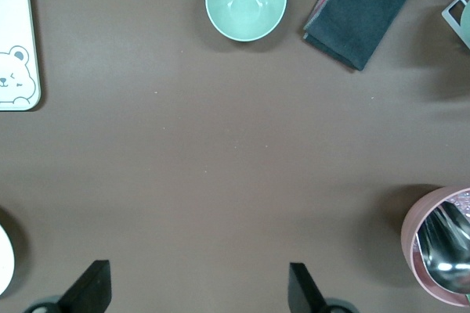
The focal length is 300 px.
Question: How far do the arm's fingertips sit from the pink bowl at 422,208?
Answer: 17.5in.

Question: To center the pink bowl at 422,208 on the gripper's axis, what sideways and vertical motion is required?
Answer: Right 12.8in / down 2.1in.

